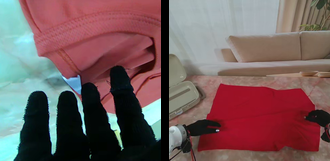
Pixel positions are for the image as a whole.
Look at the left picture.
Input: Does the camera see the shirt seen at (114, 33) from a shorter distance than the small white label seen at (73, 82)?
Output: Yep
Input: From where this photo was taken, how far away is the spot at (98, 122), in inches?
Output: ~4.4in
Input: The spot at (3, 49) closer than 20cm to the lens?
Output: Yep
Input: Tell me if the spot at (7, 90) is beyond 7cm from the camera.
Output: Yep
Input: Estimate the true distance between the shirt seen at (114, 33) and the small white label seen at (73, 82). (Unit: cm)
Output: ~6.4cm
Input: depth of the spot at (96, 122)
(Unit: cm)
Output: ~11.1cm
